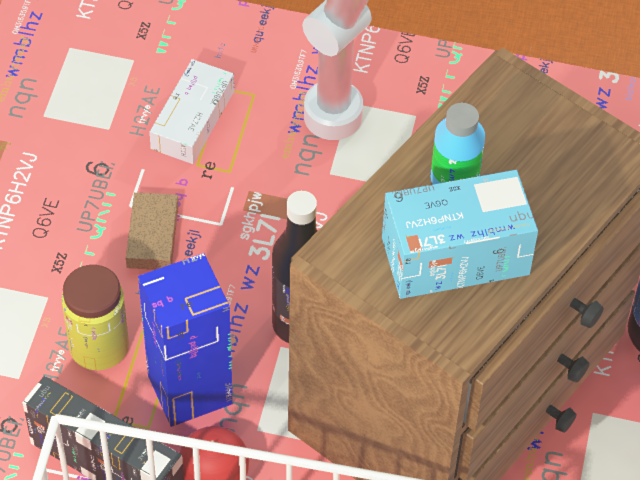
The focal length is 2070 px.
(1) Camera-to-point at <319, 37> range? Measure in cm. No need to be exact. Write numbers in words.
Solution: Two hundred twenty-eight centimetres
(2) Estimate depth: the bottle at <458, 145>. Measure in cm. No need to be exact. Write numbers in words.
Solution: One hundred ninety-two centimetres
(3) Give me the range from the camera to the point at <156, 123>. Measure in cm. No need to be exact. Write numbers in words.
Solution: Two hundred thirty-nine centimetres
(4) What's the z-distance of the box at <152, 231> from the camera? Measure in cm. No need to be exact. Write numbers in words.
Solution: Two hundred thirty-two centimetres
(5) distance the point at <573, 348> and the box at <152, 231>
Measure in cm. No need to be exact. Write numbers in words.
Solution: Fifty-one centimetres
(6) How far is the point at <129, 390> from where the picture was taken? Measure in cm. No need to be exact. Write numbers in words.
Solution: Two hundred twenty-three centimetres
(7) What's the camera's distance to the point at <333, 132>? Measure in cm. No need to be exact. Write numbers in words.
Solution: Two hundred forty centimetres
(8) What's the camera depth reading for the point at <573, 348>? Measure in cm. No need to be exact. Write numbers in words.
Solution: Two hundred ten centimetres
